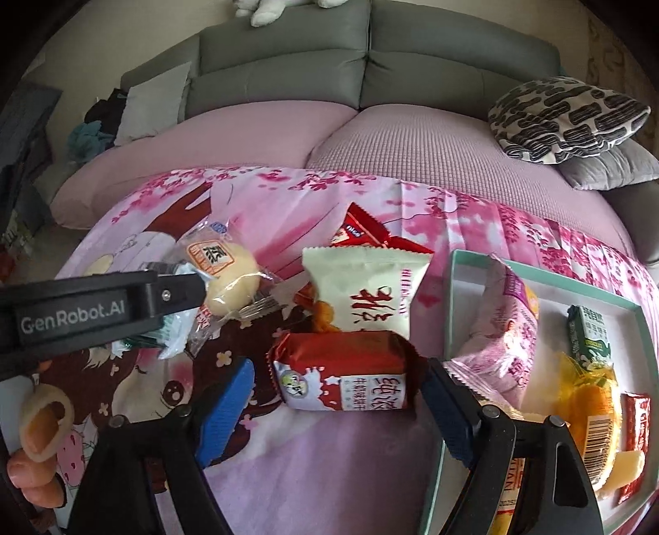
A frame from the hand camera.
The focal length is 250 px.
### Roughly how far is the red milk-biscuit packet at <342, 379> from the cream packet at <367, 296> in the actual scene, in inches? Just the number.
1.6

### Roughly how far is the pink bag at <507, 329> from the grey sofa at <330, 82> in the actual scene, in inches? Just the number.
35.9

### Roughly how far is the surface at <417, 179> from the surface at <226, 125> in the actual scene, in inches? Just the number.
21.5

### Roughly how far is the surface at <160, 165> from the surface at <352, 469> in the actual scene, in inches? Just the number.
25.7

### Roughly how far is the surface at <435, 116> from the surface at <395, 386> in the actual scene, in inches? Just the number.
26.5

